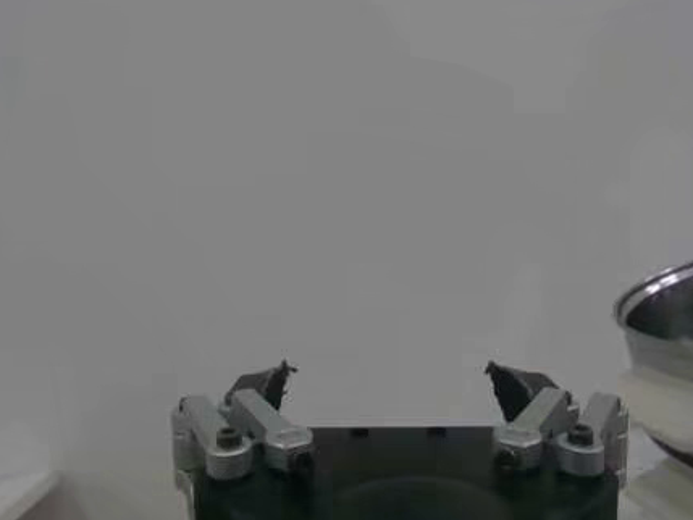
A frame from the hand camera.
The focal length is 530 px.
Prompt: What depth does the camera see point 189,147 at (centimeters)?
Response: 60.0 centimeters

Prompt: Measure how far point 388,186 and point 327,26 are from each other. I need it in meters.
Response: 0.189 meters

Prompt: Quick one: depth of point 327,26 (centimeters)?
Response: 58.6 centimeters

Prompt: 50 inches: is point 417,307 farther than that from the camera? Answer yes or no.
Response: no

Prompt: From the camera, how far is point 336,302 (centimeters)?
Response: 62.3 centimeters

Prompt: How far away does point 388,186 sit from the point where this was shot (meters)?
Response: 0.607 meters

